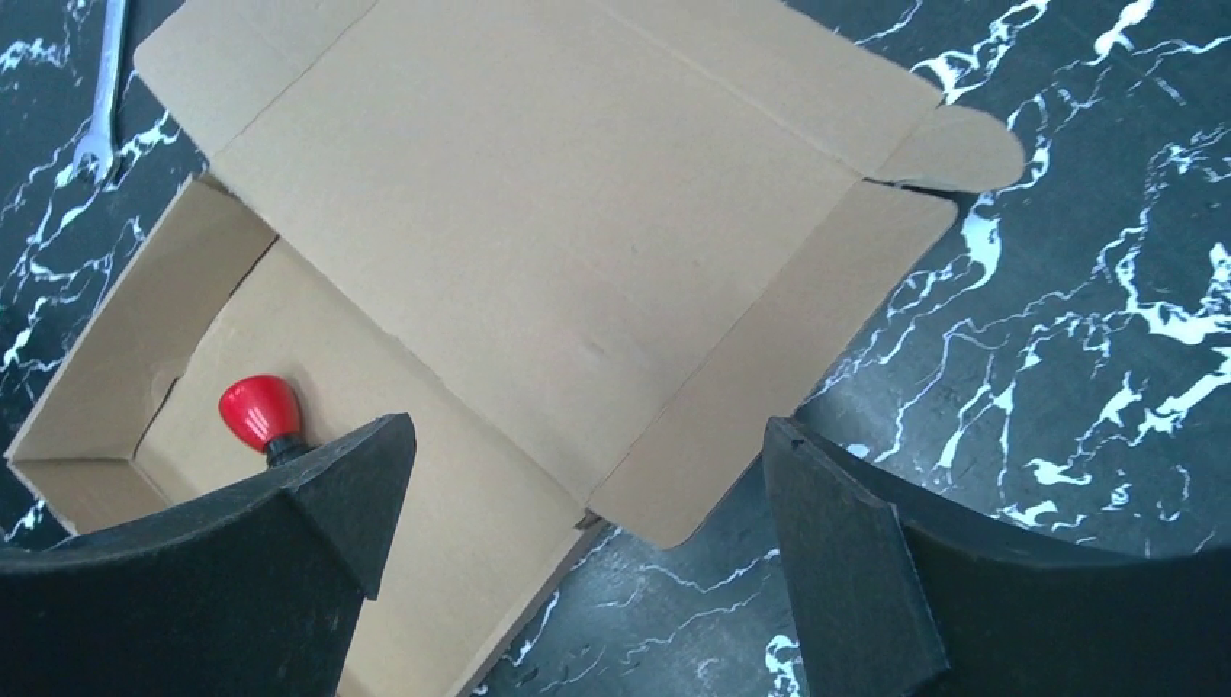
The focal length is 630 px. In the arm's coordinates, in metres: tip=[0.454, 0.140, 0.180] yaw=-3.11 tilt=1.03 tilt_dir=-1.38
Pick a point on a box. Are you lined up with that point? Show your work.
Box: pixel (549, 228)
Going straight down, the gripper lands at: (654, 433)
Gap right in the image ≈ -0.047 m
Gap up in the image ≈ 0.090 m
Image right, in the arm's axes = (cos(yaw), sin(yaw)) = (cos(-3.11), sin(-3.11)) = (-1.000, -0.032)
Image up, in the arm's axes = (-sin(yaw), cos(yaw)) = (0.032, -1.000)
Move = gap right × image right + gap up × image up = -0.047 × (-1.000, -0.032) + 0.090 × (0.032, -1.000) = (0.050, -0.088) m
Target = tip + move = (0.454, 0.140) + (0.050, -0.088) = (0.504, 0.052) m
Length of the move = √(0.050² + (-0.088)²) = 0.101 m
Lined up (within 0.02 m)? 0.101 ≥ 0.02, so no
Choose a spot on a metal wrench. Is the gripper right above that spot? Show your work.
Metal wrench: pixel (96, 145)
Going straight down, the gripper lands at: (654, 433)
Gap right in the image ≈ -0.374 m
Gap up in the image ≈ 0.189 m
Image right, in the arm's axes = (cos(yaw), sin(yaw)) = (cos(-3.11), sin(-3.11)) = (-1.000, -0.032)
Image up, in the arm's axes = (-sin(yaw), cos(yaw)) = (0.032, -1.000)
Move = gap right × image right + gap up × image up = -0.374 × (-1.000, -0.032) + 0.189 × (0.032, -1.000) = (0.380, -0.177) m
Target = tip + move = (0.454, 0.140) + (0.380, -0.177) = (0.834, -0.037) m
Length of the move = √(0.380² + (-0.177)²) = 0.419 m
Lined up (within 0.02 m)? 0.419 ≥ 0.02, so no
